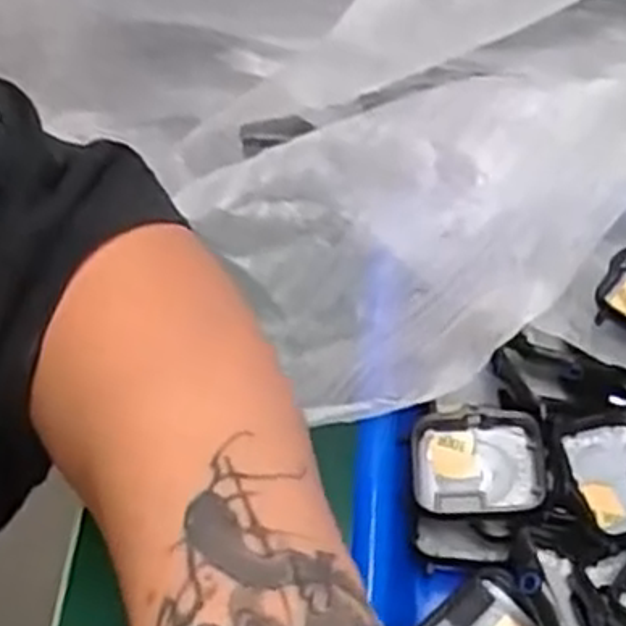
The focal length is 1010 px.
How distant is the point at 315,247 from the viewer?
1.263 ft

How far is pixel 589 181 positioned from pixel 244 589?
0.652 feet

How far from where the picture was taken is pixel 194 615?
0.198 meters

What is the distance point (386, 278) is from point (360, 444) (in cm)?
6.7

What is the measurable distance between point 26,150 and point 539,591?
19.4cm

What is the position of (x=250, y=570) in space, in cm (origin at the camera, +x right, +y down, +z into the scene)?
(-1.3, 5.3, 20.8)

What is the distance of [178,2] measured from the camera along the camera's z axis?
1.311 feet

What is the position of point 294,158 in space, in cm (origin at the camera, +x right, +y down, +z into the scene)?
(-0.5, -5.5, 38.6)

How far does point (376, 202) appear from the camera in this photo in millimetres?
382

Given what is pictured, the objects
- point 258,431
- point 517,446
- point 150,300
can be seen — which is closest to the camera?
point 258,431

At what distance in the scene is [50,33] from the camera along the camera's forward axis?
15.51 inches

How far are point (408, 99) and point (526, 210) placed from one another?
0.069m

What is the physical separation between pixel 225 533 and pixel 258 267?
0.579 ft

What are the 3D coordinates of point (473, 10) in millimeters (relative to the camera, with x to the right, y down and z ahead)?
(56, -102, 359)

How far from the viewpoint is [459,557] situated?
1.027ft

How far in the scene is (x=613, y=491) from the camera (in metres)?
0.318

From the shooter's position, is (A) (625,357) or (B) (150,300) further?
(A) (625,357)

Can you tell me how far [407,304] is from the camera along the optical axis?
358 millimetres

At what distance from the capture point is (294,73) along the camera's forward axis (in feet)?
1.329

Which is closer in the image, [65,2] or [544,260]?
[544,260]

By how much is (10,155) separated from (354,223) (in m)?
0.126

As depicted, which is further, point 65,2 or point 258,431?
point 65,2

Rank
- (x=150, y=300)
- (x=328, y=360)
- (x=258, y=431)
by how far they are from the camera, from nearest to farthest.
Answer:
(x=258, y=431) → (x=150, y=300) → (x=328, y=360)
